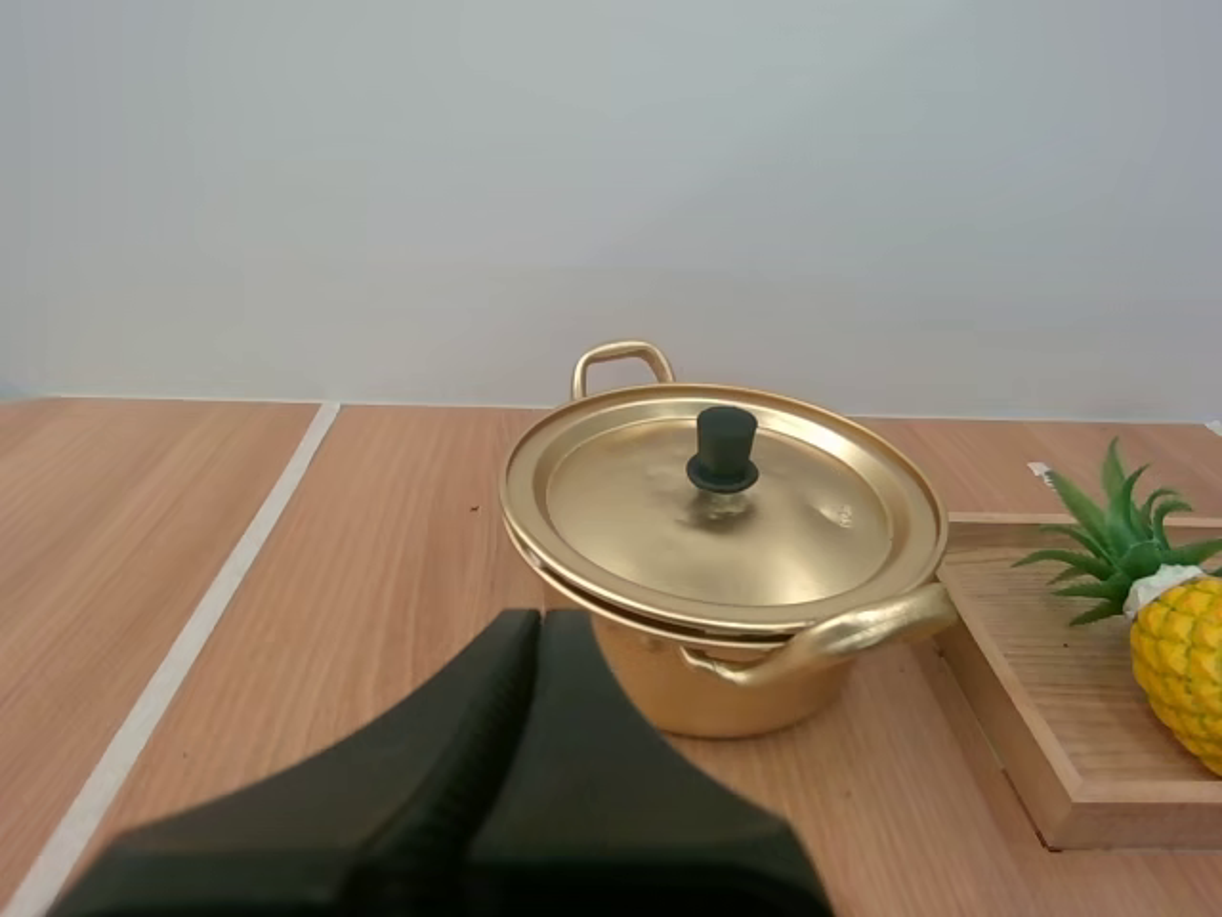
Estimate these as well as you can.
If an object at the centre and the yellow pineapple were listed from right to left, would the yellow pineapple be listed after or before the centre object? before
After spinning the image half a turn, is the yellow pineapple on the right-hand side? no
